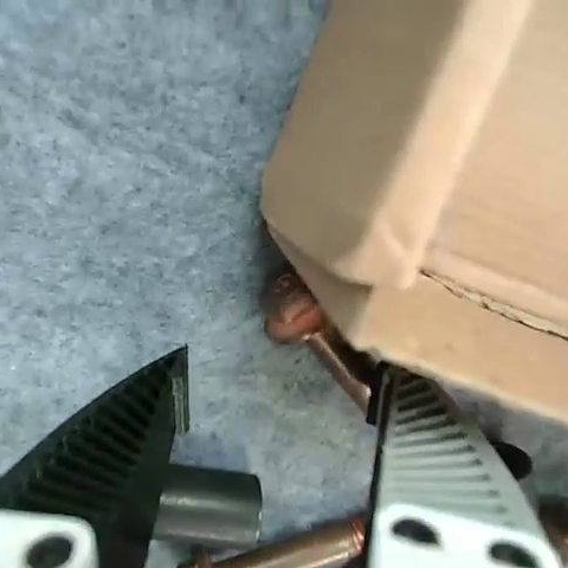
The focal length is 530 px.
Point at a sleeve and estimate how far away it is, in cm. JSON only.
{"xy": [210, 508], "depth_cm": 12.7}
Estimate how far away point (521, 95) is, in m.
0.12
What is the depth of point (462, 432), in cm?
9.7
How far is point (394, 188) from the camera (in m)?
0.06
